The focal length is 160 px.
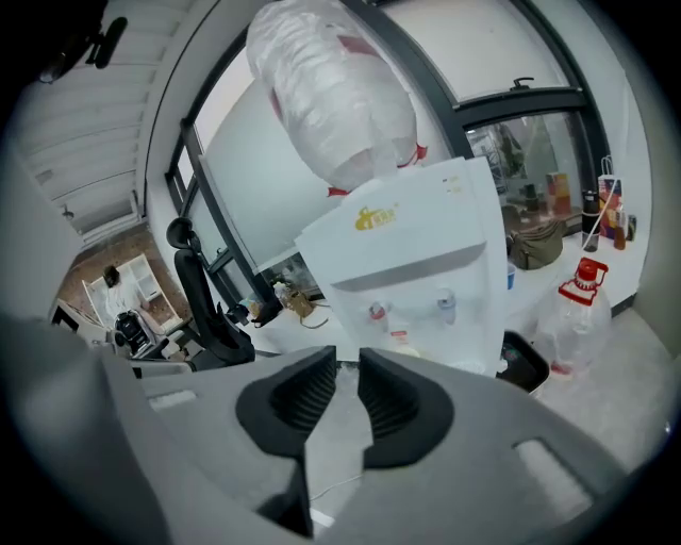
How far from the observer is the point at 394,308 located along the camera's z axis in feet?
0.970

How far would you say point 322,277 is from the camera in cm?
28.3

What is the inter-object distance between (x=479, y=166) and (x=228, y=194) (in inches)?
64.09

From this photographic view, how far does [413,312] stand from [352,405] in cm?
79.5

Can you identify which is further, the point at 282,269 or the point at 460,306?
the point at 282,269

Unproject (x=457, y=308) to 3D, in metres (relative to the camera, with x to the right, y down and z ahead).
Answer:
(0.195, 0.065, 0.240)

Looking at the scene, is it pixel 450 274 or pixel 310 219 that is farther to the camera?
pixel 310 219

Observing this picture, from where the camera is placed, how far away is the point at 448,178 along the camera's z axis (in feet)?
0.484

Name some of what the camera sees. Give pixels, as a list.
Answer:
- red-capped jug (575,314)

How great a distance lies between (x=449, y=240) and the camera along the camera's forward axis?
17.7 centimetres

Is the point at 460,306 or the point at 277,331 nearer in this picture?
the point at 460,306

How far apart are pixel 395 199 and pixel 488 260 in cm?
15.0

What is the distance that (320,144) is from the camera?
22.3 centimetres

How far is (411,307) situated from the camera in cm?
28.0

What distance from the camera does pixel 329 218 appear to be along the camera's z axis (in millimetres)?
224

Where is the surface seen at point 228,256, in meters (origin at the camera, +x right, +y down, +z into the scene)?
(-1.176, -0.147, 1.439)

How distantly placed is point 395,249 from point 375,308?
0.102 metres

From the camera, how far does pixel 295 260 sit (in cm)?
126.4
